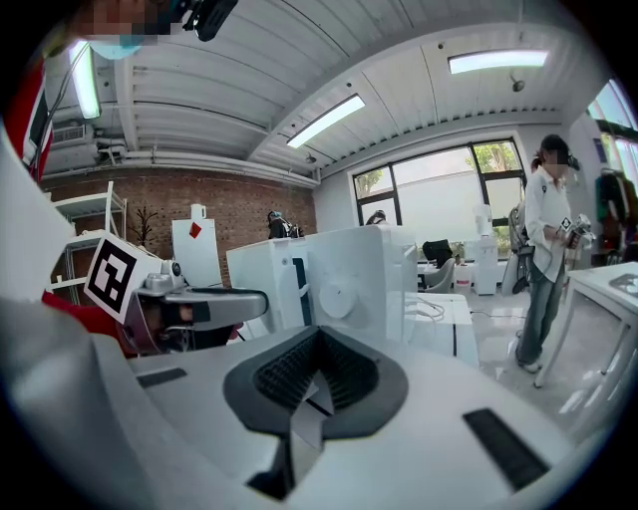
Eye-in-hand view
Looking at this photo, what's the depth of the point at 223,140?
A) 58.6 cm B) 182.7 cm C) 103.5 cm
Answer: B
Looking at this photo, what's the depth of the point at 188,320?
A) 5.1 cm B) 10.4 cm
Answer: B
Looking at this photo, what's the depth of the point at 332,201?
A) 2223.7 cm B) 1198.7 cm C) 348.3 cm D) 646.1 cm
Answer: C
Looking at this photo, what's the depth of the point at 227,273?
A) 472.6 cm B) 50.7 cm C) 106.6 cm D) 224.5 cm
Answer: D
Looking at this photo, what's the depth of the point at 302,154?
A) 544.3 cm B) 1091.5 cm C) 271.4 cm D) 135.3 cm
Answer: C
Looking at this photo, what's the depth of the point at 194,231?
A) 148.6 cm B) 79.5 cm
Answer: A
